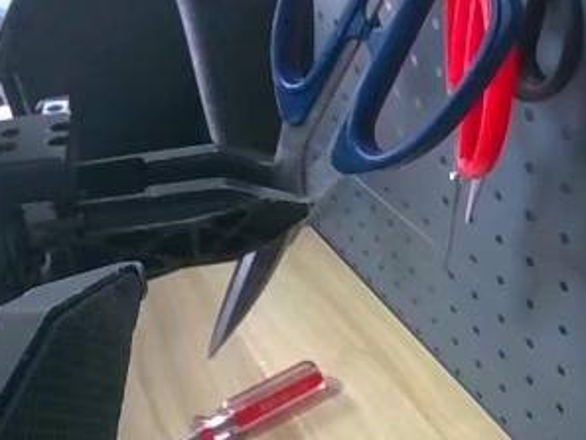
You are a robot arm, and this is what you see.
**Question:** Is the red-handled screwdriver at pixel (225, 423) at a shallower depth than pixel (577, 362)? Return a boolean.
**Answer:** false

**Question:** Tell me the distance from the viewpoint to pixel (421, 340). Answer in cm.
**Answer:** 50.7 centimetres

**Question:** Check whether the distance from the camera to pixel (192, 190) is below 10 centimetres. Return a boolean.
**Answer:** false

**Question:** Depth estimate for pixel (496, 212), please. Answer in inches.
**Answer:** 14.3 inches

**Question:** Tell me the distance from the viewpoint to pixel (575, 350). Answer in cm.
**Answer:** 33.6 centimetres

